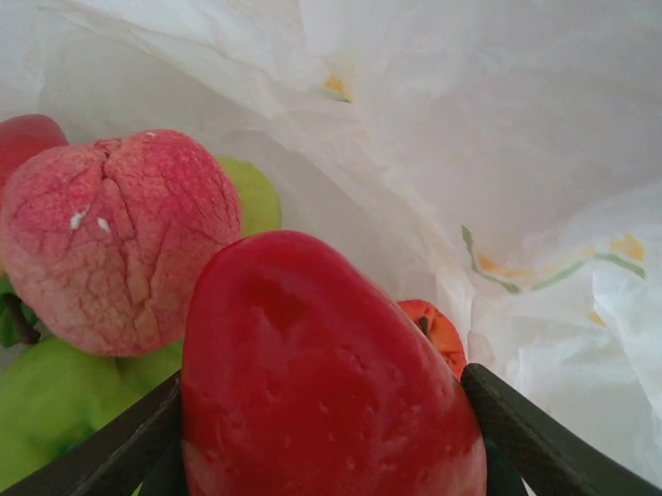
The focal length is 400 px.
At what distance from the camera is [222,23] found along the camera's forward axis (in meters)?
0.256

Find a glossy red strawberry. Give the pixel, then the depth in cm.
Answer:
[321, 362], 7.5 cm

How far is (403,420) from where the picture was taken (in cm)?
7.2

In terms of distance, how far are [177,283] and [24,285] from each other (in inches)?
1.33

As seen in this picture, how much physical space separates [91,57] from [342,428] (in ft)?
0.737

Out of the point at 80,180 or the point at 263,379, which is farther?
the point at 80,180

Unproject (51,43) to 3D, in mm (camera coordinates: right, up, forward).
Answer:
(-137, 100, 198)

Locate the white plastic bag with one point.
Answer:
[486,114]

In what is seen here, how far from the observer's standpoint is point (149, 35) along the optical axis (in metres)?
0.227

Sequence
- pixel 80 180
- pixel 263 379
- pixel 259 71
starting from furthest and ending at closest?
pixel 259 71 > pixel 80 180 > pixel 263 379

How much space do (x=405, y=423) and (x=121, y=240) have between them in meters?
0.074

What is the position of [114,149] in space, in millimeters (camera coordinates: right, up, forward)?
(-55, 25, 104)

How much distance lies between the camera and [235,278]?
0.263 feet

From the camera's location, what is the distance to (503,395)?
7.7cm

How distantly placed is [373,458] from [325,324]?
25mm

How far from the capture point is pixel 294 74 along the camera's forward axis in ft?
0.894

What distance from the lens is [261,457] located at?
6.9 cm

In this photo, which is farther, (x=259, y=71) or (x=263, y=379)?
(x=259, y=71)

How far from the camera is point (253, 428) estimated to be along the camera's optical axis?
70 mm
